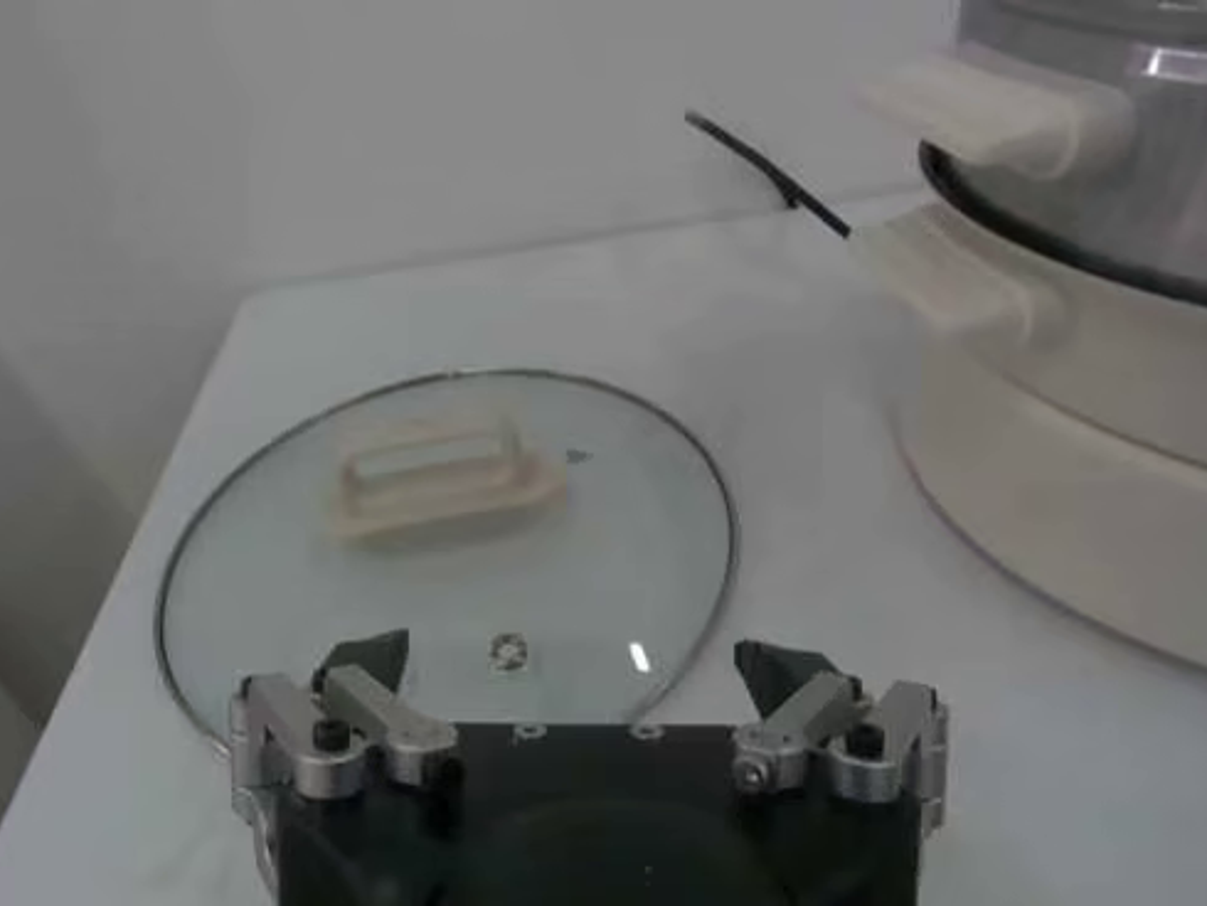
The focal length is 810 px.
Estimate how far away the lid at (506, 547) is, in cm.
40.1
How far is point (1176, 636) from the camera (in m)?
0.287
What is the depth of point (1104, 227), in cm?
24.7
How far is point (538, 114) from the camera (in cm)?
59.2
